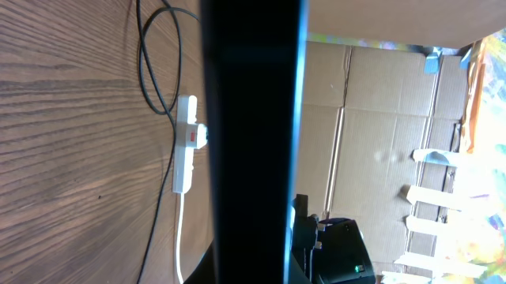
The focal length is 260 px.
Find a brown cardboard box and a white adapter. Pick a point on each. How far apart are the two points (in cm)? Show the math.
Brown cardboard box: pixel (401, 106), depth ≈ 87.7 cm
White adapter: pixel (190, 130), depth ≈ 50.8 cm
Difference across the image ≈ 63.9 cm
Depth difference = 87.7 − 50.8 = 36.9 cm
Total distance = √(difference across the image² + depth difference²) = √(63.9² + 36.9²) = 73.8 cm
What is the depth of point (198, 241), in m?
0.809
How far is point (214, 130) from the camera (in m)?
0.051
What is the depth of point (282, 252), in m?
0.063
